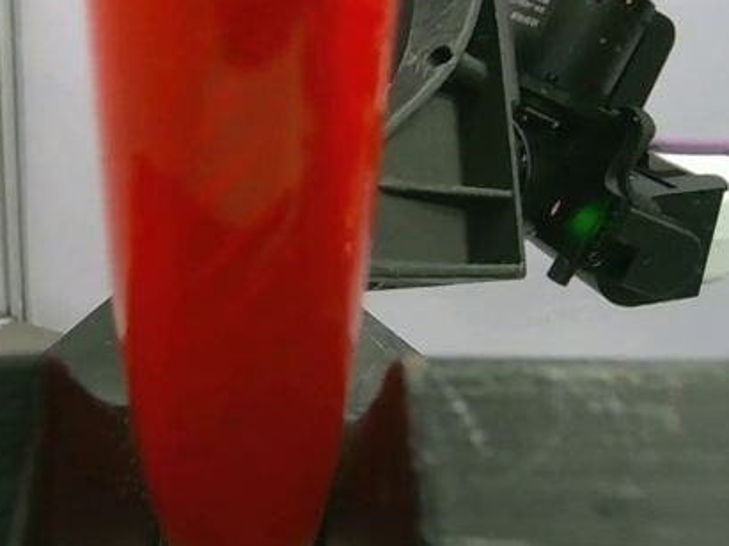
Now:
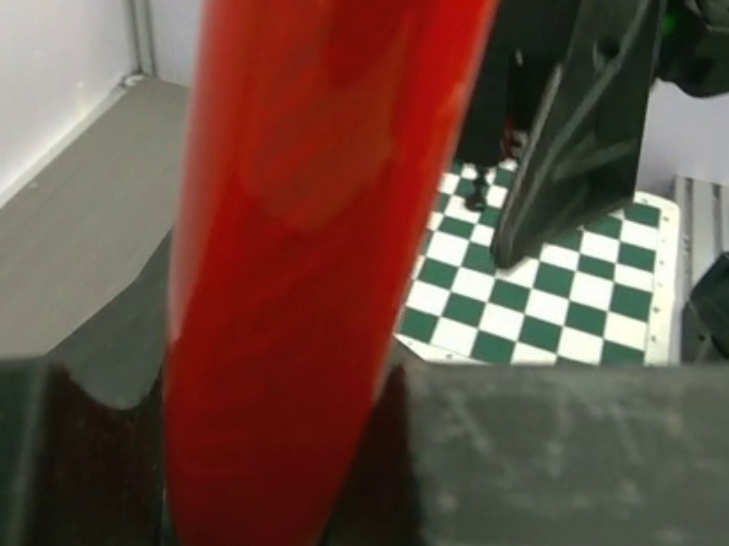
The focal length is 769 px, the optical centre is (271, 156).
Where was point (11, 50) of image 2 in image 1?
out of view
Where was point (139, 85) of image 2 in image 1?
[5, 329]
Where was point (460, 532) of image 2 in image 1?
on the gripper
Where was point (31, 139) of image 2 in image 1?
out of view
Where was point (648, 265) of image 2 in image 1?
hidden
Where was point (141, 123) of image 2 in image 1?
hidden
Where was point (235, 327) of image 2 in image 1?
on the gripper
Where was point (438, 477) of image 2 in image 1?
on the gripper
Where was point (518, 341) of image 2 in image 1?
out of view
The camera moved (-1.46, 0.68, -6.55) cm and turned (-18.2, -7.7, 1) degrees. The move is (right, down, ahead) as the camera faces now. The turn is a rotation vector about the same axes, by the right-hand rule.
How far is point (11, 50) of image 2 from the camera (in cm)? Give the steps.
Match in image 1: out of view, so can't triangulate
Depth by eye ~ 88.5 cm
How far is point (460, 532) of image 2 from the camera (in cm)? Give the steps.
Match in image 1: it moves with the camera, so can't triangulate
Depth by eye ~ 3.1 cm
